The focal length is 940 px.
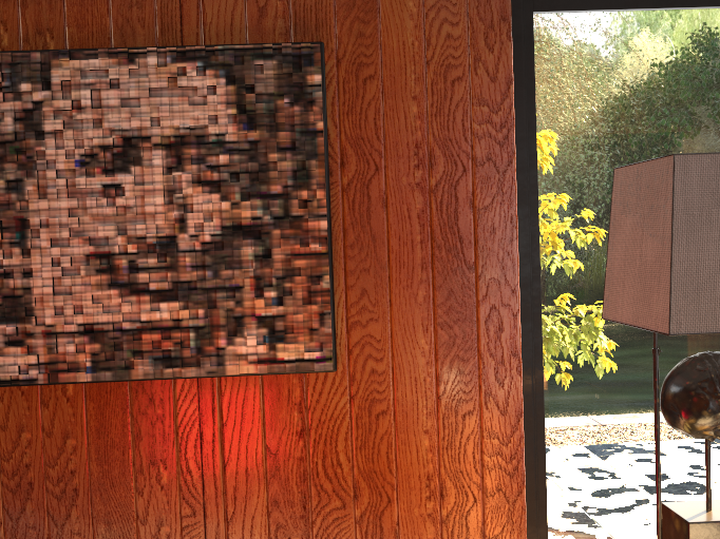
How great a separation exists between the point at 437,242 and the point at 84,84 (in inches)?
39.8

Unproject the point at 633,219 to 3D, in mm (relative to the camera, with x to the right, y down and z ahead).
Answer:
(463, -83, 1593)

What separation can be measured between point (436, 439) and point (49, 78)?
1.40 meters

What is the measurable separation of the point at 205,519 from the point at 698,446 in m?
1.41

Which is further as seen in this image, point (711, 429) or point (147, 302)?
point (147, 302)

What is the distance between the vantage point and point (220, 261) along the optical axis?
2444mm

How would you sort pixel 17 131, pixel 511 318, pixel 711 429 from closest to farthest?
pixel 711 429 < pixel 17 131 < pixel 511 318

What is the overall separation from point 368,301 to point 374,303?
0.02m

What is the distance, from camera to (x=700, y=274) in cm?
143

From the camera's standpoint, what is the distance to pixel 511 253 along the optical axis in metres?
2.56

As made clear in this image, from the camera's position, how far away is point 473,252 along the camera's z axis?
2555mm

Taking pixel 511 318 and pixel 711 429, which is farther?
pixel 511 318

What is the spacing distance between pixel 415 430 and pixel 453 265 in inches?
18.3

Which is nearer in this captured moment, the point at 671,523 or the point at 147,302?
the point at 671,523

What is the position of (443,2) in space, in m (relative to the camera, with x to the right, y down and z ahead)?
(0.22, -0.72, 2.53)

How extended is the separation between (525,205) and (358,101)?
0.55 metres

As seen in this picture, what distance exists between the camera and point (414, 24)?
2527 mm

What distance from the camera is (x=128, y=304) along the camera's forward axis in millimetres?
2434

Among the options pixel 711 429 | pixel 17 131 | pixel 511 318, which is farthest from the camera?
pixel 511 318

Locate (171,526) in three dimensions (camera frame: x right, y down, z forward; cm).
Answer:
(-51, 70, 252)

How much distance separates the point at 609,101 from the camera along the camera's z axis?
2.65 metres

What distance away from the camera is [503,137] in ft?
8.37

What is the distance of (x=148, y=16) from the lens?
248 cm
